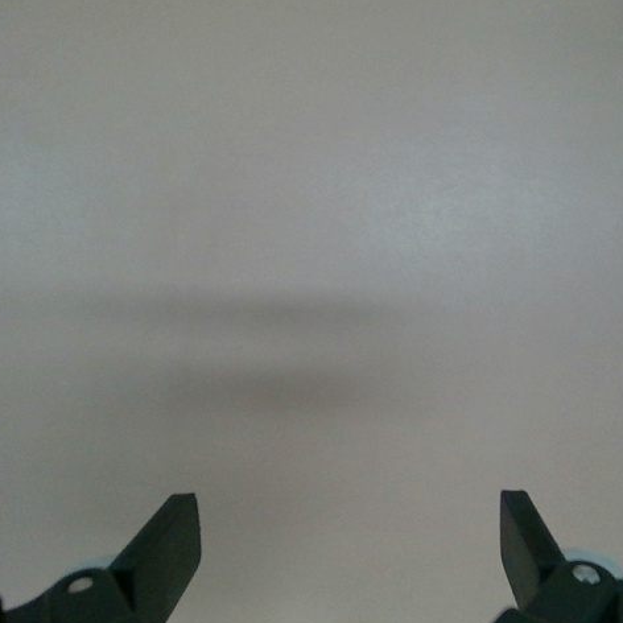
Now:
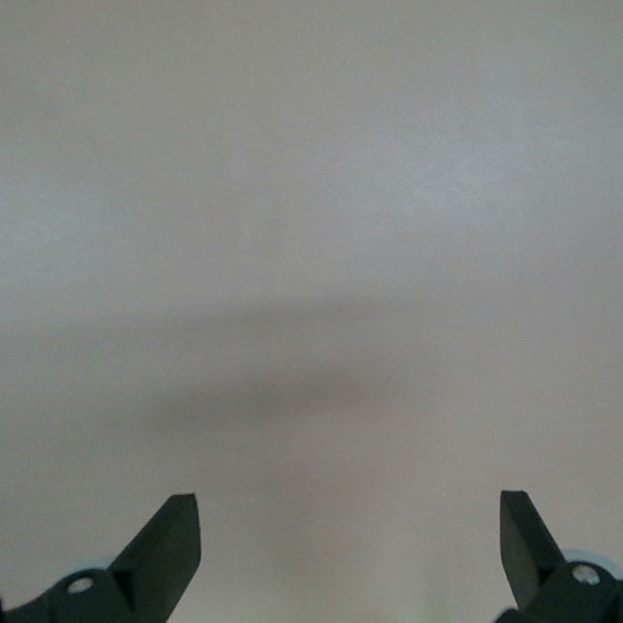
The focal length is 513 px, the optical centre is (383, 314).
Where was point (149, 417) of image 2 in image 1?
[43, 434]
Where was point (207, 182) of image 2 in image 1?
[145, 185]
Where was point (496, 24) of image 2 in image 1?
[482, 64]
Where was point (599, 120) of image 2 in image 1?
[579, 182]
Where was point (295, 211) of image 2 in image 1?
[236, 231]
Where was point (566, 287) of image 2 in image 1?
[521, 354]
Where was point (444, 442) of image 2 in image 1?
[367, 505]
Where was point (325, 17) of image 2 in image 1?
[298, 27]
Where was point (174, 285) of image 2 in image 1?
[92, 292]
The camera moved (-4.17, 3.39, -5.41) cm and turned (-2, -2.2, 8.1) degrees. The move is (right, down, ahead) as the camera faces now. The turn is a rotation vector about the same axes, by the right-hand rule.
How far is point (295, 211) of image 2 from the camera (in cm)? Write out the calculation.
Same point in image 1: (236, 231)
Lens distortion: small
With the camera's turn undone = (236, 231) rotated by (2, 2.2, -8.1) degrees = (245, 234)
Parallax in x = 245 − 295 = -50 px
Pixels from centre = 245 − 383 = -138 px
Depth = (focal length × move right − pixels from centre × move ahead) / parallax = (513 × (-4.17) − (-138) × (-5.41)) / (-50) = (-2139.21 − 746.58) / (-50) = -2885.79 / (-50) = 57.7 cm
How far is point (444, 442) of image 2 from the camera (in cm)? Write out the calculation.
Same point in image 1: (367, 505)
Lens distortion: small
With the camera's turn undone = (367, 505) rotated by (2, 2.2, -8.1) degrees = (412, 484)
Parallax in y = 484 − 442 = 42 px
Pixels from centre = 484 − 314 = 170 px
Depth = (focal length × move down − pixels from centre × move ahead) / parallax = (513 × 3.39 − 170 × (-5.41)) / 42 = (1739.07 − (-919.7)) / 42 = 2658.77 / 42 = 63.3 cm
